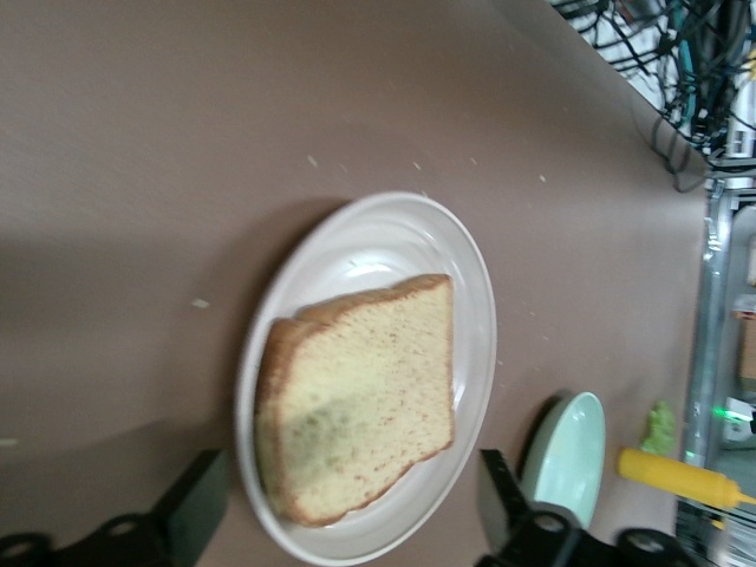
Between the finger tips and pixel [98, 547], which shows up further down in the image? pixel [98, 547]
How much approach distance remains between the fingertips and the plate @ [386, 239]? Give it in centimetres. 10 centimetres
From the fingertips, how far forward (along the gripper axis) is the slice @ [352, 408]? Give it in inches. 3 inches
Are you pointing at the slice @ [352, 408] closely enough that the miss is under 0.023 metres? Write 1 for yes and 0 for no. 1
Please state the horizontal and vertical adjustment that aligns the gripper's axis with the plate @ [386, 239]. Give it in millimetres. right by 13 millimetres and up by 82 millimetres
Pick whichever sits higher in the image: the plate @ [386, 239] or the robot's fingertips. the plate @ [386, 239]
